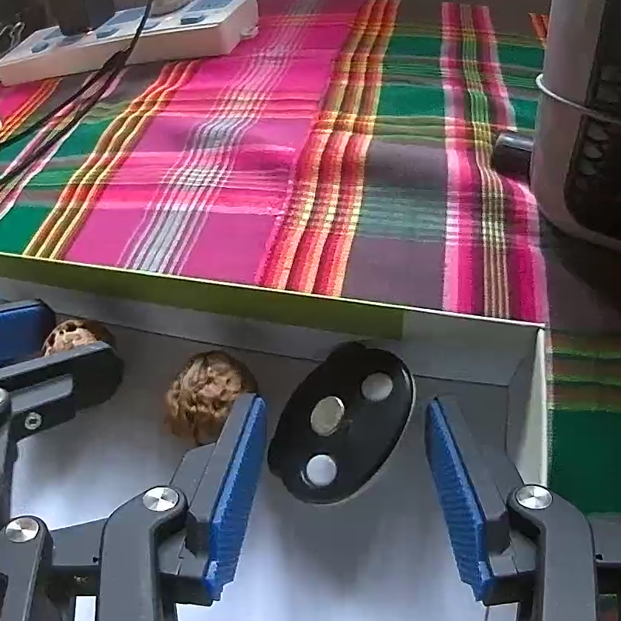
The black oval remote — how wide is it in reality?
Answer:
4.6 centimetres
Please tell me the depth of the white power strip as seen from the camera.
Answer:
28.9 centimetres
